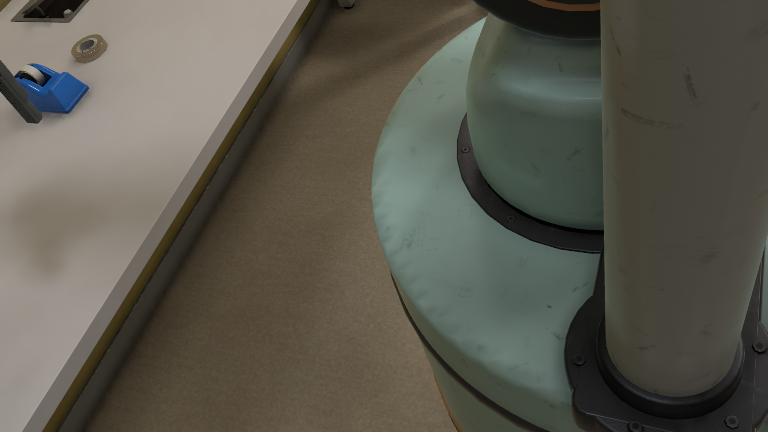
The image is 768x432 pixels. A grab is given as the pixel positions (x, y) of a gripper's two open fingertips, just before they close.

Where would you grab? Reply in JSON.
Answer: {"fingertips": [[68, 63], [111, 38]]}

